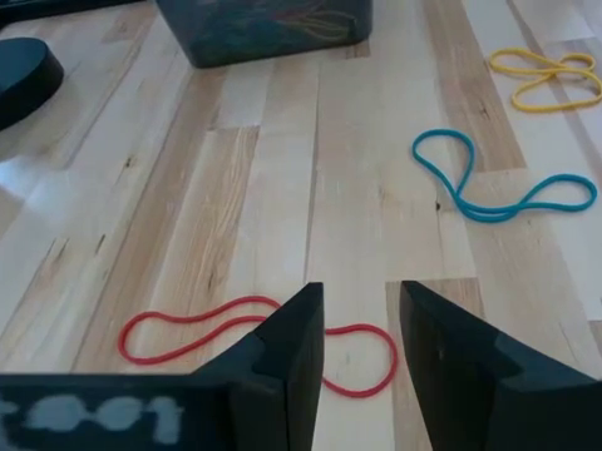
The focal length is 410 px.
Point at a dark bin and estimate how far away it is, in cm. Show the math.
Position in the image: (230, 31)
Endpoints: (174, 33), (369, 33)
Span in the image = 369 - 174 = 195 px
Actual span: about 17.6 cm
Depth = focal length * actual span / span in the image = 410 * 17.6 / 195 = 37.0 cm
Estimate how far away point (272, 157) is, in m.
0.290
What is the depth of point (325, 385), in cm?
18.5
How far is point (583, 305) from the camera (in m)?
0.188
